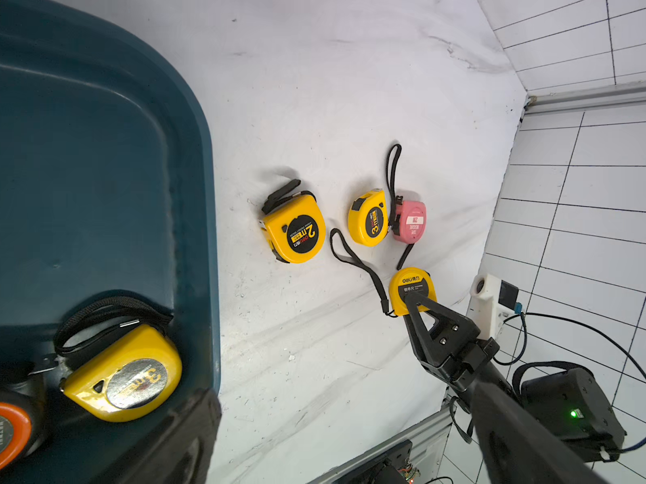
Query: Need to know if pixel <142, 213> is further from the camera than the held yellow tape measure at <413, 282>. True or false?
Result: false
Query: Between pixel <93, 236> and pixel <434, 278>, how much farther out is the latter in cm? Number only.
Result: 30.6
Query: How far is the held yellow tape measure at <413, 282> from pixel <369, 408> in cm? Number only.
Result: 25.4
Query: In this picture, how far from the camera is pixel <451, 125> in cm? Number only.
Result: 42.6
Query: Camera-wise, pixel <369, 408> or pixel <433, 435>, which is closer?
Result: pixel <369, 408>
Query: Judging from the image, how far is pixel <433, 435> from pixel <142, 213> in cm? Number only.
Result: 75.3
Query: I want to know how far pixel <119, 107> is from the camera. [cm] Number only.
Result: 18.5
